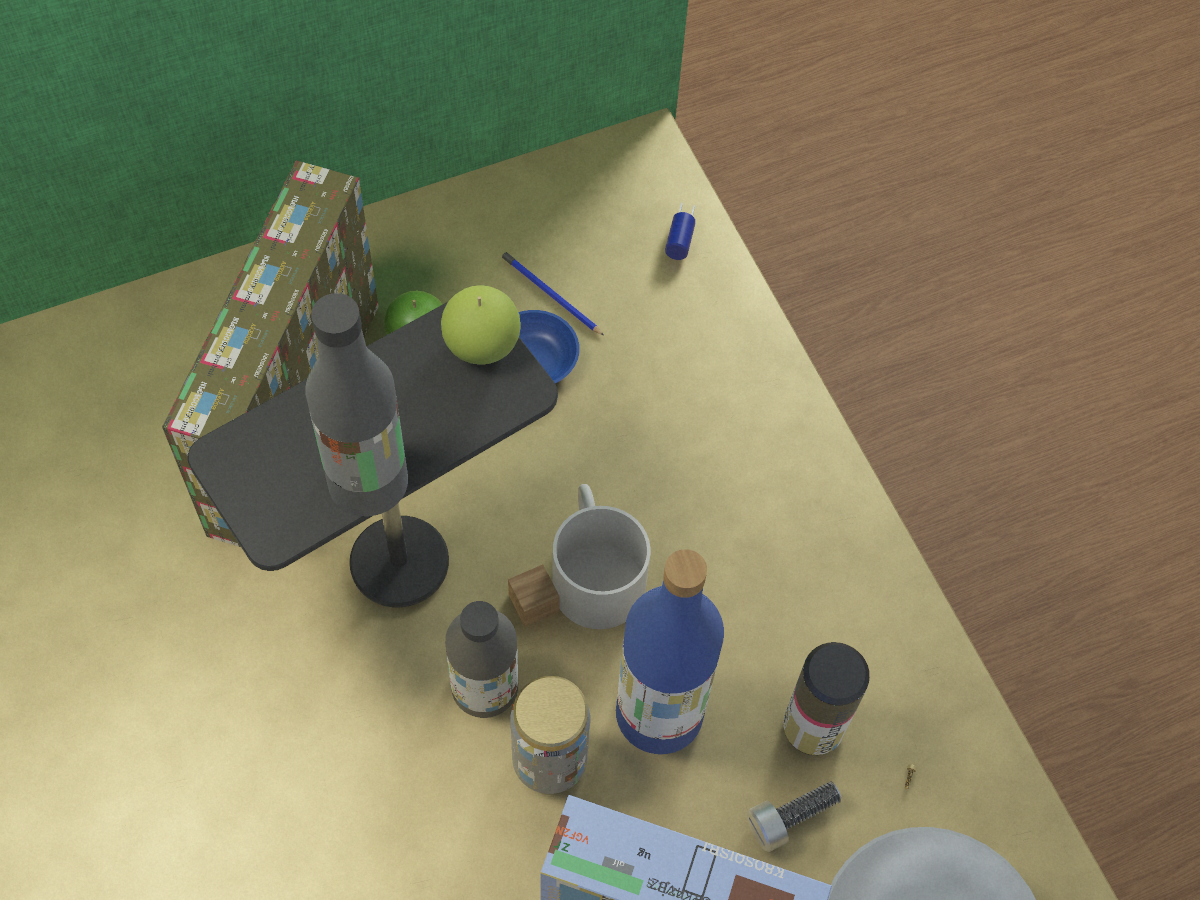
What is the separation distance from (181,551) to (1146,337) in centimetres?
180.4

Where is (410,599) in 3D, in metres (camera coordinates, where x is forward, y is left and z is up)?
(1.500, 0.167, -0.132)

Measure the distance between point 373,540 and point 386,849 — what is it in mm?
278

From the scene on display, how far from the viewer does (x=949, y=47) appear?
3.057 metres

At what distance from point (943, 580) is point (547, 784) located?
129.2 centimetres

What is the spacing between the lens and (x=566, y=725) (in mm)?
1328

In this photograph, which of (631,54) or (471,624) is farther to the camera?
(631,54)

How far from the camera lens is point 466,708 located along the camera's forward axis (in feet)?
4.755

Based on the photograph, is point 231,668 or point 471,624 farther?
point 231,668

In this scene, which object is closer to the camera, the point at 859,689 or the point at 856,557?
the point at 859,689

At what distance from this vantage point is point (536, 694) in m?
1.340

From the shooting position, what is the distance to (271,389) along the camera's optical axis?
140.3 centimetres

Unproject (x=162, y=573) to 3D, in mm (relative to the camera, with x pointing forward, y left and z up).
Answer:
(1513, 389, -110)

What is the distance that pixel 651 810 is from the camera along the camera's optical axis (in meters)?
1.425

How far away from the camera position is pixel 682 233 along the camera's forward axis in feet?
5.482

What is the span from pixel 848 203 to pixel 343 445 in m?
1.870

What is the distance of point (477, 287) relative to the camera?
1299 millimetres

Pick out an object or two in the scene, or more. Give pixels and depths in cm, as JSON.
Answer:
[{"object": "mug", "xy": [599, 563], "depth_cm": 152.6}, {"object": "bottle", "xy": [482, 660], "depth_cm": 135.8}]
